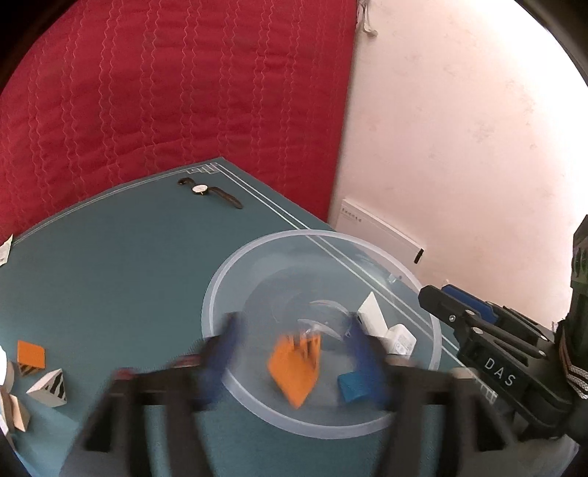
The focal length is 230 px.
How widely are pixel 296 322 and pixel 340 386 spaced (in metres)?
0.075

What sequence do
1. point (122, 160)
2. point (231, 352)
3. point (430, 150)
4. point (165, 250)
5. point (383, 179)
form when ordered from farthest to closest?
point (383, 179) > point (430, 150) > point (122, 160) > point (165, 250) > point (231, 352)

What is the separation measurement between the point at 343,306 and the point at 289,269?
7.6cm

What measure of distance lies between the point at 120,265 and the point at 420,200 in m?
0.822

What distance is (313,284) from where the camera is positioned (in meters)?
0.255

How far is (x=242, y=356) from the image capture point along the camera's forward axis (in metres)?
0.173

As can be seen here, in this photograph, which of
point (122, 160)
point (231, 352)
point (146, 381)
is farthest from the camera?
point (122, 160)

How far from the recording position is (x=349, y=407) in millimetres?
147

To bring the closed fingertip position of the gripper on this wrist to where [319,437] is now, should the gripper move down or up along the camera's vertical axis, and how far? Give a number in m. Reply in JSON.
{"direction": "down", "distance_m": 0.077}

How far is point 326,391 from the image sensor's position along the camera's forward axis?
0.163 metres

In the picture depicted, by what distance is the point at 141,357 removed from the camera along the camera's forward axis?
0.157 metres

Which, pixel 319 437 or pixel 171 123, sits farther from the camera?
pixel 171 123

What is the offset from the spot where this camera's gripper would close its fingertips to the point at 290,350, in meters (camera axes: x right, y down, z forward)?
(-0.003, 0.036, 0.028)

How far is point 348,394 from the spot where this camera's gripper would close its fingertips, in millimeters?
89

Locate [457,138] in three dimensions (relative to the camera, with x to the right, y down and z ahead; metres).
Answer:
(0.492, -0.359, 0.485)

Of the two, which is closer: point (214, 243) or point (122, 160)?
point (214, 243)

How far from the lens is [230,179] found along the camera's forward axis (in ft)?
1.453

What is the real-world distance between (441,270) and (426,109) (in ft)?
1.841

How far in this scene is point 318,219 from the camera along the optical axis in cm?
36.0

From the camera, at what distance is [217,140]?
0.514 metres

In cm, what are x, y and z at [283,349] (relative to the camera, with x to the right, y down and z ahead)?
(-0.9, 7.0, 16.0)

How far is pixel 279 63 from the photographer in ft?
1.524

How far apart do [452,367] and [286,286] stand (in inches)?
8.34

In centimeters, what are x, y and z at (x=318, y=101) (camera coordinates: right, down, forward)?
(7.9, -52.3, 62.7)

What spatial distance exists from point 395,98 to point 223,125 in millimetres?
573

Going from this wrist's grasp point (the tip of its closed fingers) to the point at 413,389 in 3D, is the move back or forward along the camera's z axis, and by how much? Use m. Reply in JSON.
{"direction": "back", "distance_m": 0.076}

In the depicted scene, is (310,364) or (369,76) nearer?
(310,364)
